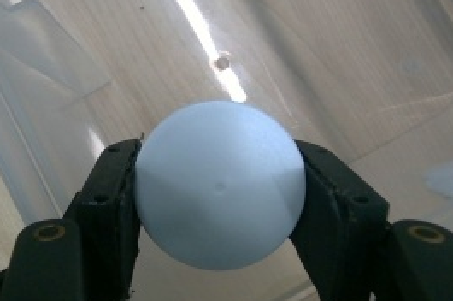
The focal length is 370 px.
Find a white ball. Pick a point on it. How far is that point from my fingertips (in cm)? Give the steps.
Where the fingertips would meet: pixel (209, 166), depth ≈ 11.2 cm
White ball: pixel (219, 165), depth ≈ 8.4 cm
Ahead = object depth - fingertip depth = 8.4 - 11.2 = -2.8 cm
Right of the fingertips ≈ 0.0 cm
Down from the fingertips ≈ -0.2 cm
Distance = √(ahead² + right² + down²) = √((-2.8)² + 0.0² + (-0.2)²) = 2.8 cm
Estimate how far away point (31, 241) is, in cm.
6.6
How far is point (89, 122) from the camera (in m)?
0.184
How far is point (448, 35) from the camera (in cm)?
18.2
